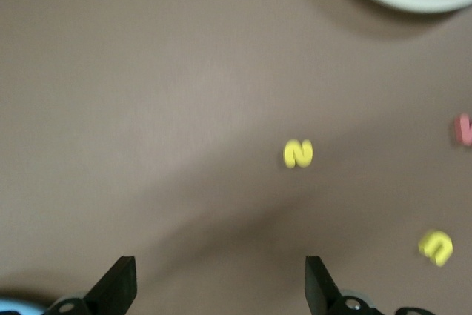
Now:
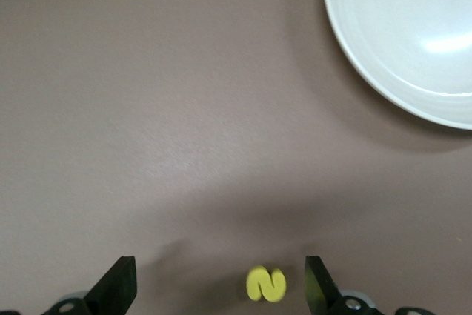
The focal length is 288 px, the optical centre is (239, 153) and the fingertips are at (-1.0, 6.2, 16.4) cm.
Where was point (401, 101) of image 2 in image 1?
[390, 0]
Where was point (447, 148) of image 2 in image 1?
[422, 30]
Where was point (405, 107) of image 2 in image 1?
[394, 5]
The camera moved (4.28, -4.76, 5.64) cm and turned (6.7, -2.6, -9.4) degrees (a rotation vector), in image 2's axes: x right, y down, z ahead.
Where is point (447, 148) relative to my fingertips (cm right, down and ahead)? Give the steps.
Match in image 1: (422, 30)
Lens distortion: small
Corrected for the turn = (422, 30) rotated by (-6.7, 2.6, 9.4) degrees = (449, 97)
Shift in y = 97 - 148 = -51 px
Pixels from centre = 97 - 153 = -56 px
Depth = (focal length * move down - pixels from centre * move ahead) / shift = (288 * (-4.76) - (-56) * 5.64) / (-51) = (-1370.88 - (-315.84)) / (-51) = -1055.04 / (-51) = 20.7 cm
Right of the camera: about 15.2 cm
Down from the camera: about -0.4 cm
Offset = (right, down, depth) - fingertips = (15.2, -0.4, 20.7) - (-1.0, 6.2, 16.4) = (16.2, -6.6, 4.3) cm
Between the fingers? no
